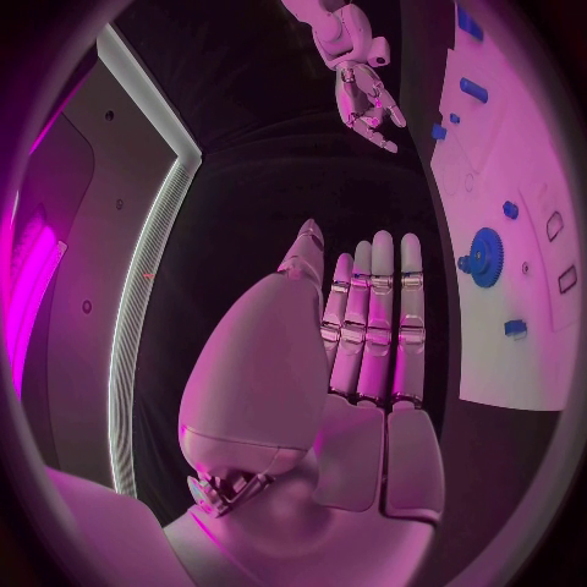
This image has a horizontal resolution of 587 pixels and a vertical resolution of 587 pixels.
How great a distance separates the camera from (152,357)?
31.72 inches

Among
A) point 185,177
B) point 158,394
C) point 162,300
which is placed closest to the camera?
point 158,394

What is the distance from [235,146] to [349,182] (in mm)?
1087

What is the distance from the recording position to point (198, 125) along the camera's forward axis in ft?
3.283

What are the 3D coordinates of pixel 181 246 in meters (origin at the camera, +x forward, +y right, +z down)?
(0.978, -0.793, -0.264)

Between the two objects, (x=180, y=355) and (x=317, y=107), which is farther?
(x=317, y=107)

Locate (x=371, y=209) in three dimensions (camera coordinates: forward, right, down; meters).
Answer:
(0.624, 0.311, -0.282)

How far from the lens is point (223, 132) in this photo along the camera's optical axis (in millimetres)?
1210

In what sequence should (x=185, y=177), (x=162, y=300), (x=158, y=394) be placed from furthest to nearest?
(x=185, y=177), (x=162, y=300), (x=158, y=394)

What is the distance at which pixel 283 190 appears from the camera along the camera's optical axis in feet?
2.636

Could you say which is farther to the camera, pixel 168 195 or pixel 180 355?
pixel 168 195

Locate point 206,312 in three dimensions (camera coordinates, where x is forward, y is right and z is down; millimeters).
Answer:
(746, -441, 72)

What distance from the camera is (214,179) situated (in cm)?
109.2

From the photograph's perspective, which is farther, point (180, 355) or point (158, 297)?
point (158, 297)

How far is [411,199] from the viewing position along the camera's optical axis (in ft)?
1.897

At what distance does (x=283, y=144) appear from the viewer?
3.075 feet

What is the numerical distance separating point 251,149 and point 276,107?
39.3cm

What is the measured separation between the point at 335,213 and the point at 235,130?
129.1cm

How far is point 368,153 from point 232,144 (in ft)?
3.785

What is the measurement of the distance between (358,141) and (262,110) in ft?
2.855

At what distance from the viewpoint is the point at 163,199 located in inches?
40.50

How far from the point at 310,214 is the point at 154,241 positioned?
3.918 feet

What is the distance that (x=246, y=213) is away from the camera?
840mm
